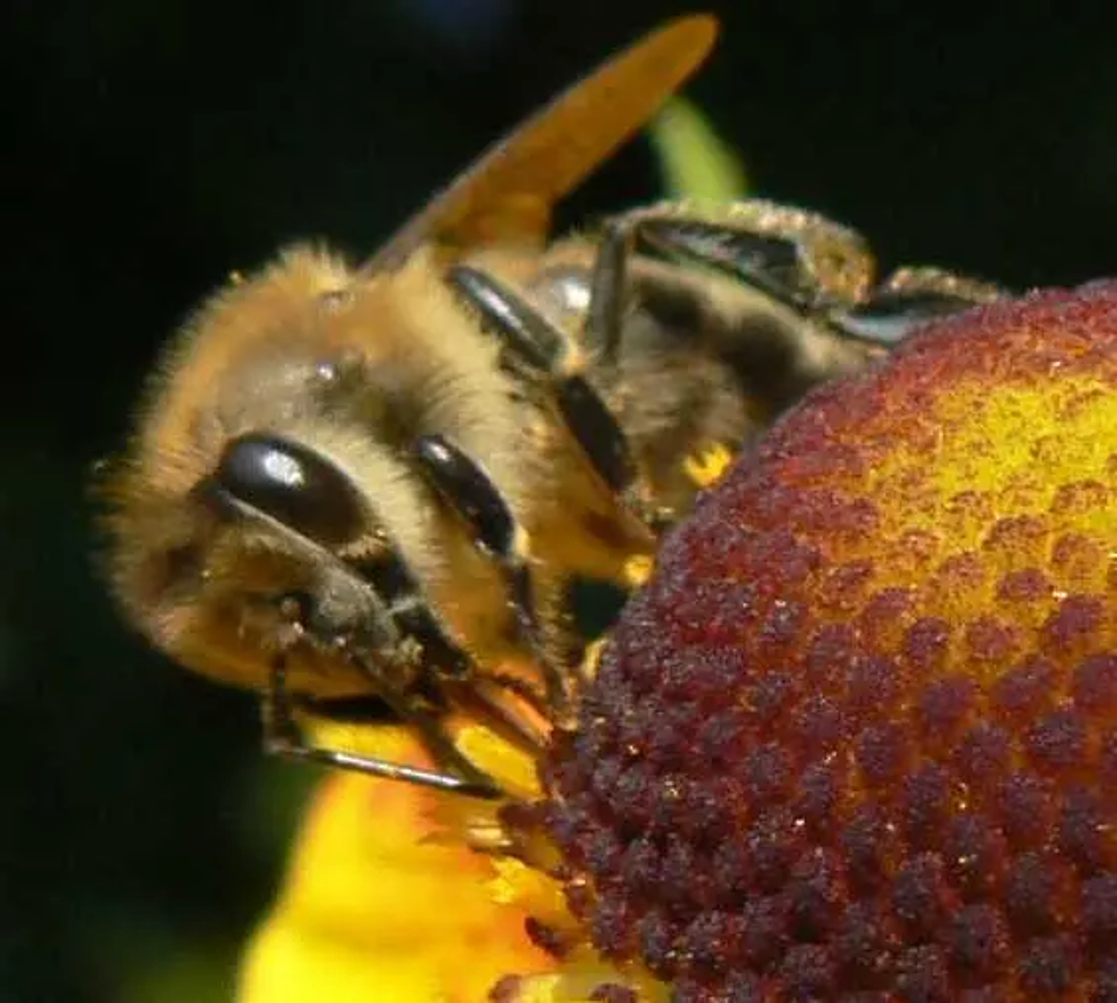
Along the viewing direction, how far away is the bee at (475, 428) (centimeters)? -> The bee at (475, 428) sits about 5.9 cm away.
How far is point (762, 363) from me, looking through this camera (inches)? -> It's about 2.5 in away.
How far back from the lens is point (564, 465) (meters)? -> Estimated at 0.060 m.
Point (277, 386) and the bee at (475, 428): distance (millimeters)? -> Approximately 3 mm.
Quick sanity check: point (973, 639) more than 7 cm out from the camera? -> No
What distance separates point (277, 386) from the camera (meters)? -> Somewhere near 0.059 m.
